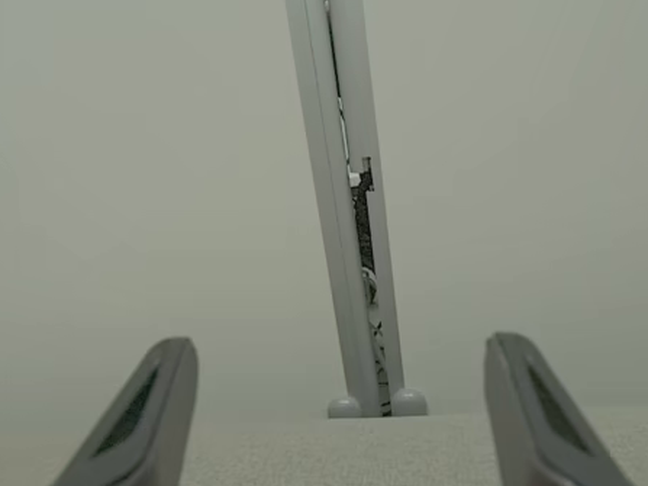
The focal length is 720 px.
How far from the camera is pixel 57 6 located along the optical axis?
72.0cm

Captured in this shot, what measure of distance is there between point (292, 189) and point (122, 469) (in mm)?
666

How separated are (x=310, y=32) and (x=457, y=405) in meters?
0.420

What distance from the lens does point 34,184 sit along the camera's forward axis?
30.41 inches

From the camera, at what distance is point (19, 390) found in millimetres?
842

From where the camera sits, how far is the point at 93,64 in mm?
731

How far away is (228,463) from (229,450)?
19 millimetres

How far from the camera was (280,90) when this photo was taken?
714mm

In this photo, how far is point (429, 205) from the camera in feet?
2.389

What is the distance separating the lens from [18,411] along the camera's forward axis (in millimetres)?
850

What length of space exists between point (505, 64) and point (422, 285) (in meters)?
0.233

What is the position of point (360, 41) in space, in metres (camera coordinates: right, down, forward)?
(0.035, -0.192, 0.698)

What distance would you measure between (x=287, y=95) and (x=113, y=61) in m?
0.178

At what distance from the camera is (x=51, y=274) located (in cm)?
79.7

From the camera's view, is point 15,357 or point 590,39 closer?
point 590,39

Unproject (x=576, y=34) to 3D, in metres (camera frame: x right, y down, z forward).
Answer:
(0.231, -0.190, 0.662)

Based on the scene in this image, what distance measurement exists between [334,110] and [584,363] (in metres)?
0.371

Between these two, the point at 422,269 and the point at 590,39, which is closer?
the point at 590,39

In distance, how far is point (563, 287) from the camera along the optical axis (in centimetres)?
72.5

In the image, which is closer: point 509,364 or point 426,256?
point 509,364

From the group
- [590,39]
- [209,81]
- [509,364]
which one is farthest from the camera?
[209,81]

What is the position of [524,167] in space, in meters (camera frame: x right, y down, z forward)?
(0.196, -0.073, 0.701)

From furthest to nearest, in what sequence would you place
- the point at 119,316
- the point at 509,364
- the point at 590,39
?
the point at 119,316 → the point at 590,39 → the point at 509,364
